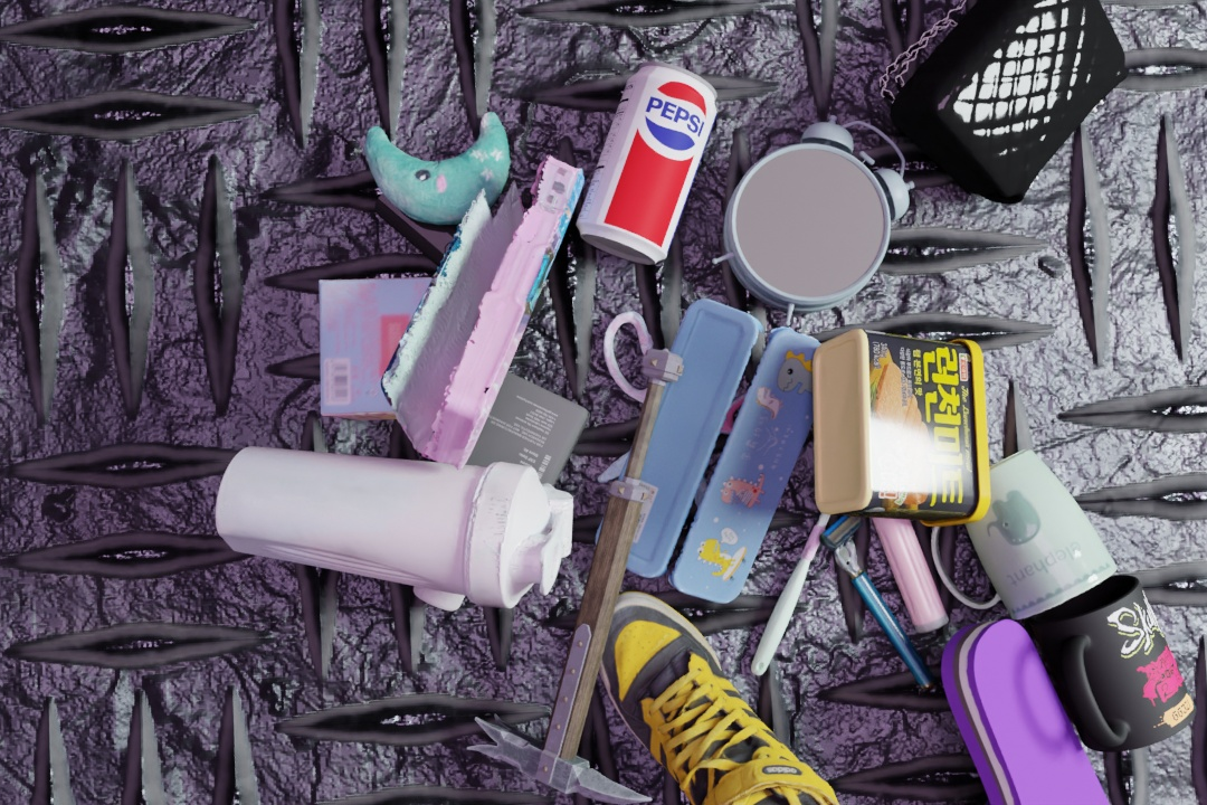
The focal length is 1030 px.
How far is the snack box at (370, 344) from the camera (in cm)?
72.9
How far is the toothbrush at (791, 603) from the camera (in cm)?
76.8
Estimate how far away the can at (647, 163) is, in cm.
75.2
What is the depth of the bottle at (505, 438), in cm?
75.0
